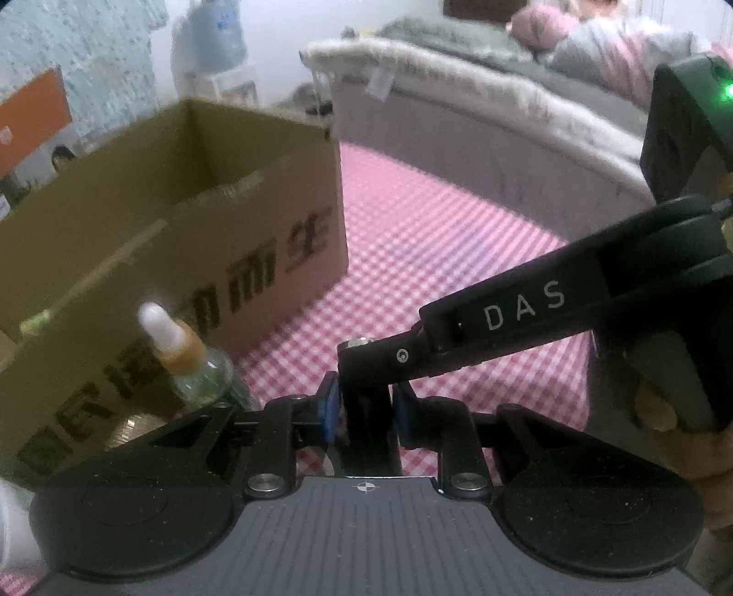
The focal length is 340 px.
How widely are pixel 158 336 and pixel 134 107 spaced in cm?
173.0

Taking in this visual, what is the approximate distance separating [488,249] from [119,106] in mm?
1730

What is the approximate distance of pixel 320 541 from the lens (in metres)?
0.046

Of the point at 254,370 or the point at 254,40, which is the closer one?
the point at 254,370

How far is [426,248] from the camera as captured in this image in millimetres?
256

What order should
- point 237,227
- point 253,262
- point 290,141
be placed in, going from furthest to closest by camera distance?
point 290,141
point 253,262
point 237,227

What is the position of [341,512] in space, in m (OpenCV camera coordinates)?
(-0.005, 0.037, 0.053)

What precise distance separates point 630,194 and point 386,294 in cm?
39.4

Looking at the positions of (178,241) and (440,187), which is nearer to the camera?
(178,241)

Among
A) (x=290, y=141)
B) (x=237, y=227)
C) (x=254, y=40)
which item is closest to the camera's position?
(x=237, y=227)

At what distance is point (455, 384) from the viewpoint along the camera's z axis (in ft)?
0.609

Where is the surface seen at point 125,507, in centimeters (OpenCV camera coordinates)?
(-4.4, 3.7, 4.2)

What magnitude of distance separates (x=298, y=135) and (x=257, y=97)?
1638 millimetres

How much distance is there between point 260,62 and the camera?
4.848 ft

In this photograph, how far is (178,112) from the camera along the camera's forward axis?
248 mm

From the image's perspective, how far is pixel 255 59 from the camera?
144.9 centimetres

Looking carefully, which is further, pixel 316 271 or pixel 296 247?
pixel 316 271

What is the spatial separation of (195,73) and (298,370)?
1767 mm

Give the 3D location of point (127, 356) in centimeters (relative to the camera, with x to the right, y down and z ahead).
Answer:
(-11.2, 2.5, 13.0)

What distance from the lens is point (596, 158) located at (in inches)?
14.07

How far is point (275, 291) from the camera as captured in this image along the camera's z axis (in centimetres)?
19.1

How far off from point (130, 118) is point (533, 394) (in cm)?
182.4

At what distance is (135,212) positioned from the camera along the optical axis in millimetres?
270
